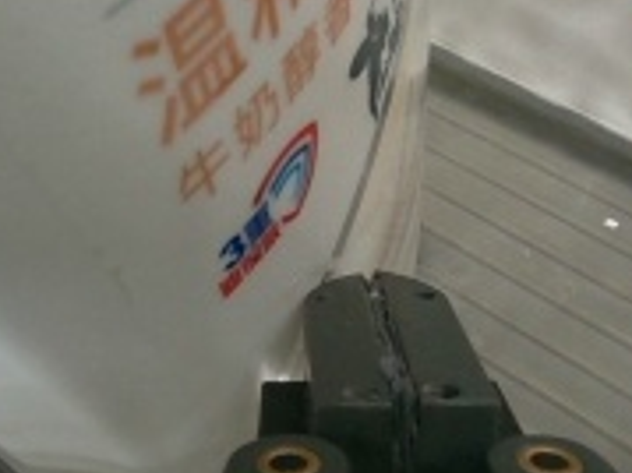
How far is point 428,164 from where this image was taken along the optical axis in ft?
0.63

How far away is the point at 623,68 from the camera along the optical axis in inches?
7.02

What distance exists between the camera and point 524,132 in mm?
195

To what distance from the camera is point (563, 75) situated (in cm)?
19.2

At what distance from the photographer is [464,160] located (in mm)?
192

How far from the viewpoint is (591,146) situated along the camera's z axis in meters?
0.19

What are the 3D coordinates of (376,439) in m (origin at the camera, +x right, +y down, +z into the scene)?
(0.006, 0.021, 0.078)

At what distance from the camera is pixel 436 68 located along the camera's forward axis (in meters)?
0.21

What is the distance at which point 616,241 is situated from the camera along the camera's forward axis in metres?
0.18

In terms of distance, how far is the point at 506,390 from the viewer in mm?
161
